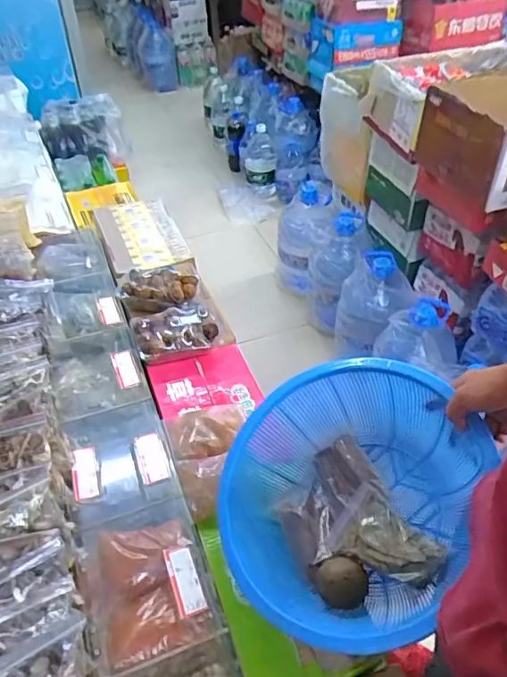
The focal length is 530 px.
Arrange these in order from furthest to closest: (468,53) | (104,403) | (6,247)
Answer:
(468,53) > (6,247) > (104,403)

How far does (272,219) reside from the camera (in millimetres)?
2479

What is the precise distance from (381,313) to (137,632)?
1161 millimetres

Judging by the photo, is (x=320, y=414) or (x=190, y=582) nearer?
(x=190, y=582)

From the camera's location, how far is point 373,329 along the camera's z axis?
5.235 feet

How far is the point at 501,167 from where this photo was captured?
43.72 inches

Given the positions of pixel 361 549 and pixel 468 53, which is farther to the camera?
pixel 468 53

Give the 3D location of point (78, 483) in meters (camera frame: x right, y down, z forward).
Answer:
(-0.256, 0.212, 0.775)

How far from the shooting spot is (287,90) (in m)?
2.44

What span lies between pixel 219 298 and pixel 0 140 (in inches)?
35.83

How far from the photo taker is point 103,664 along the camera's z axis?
619 millimetres

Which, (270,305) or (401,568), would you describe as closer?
(401,568)

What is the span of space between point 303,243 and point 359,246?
233 millimetres

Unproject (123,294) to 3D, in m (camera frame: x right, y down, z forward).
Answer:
(-0.271, -0.092, 1.109)

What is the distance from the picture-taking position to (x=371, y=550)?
0.66 m

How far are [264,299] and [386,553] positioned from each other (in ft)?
4.95

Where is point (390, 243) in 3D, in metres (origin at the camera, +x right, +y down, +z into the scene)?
(0.452, -0.314, 1.752)

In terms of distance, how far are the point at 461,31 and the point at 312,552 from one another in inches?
88.86

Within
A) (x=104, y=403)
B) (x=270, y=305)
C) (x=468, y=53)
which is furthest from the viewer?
(x=270, y=305)

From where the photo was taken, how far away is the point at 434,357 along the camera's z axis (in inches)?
54.36

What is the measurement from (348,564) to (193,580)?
20.1 cm

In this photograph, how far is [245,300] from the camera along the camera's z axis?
208.7cm

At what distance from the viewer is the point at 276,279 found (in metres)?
2.20
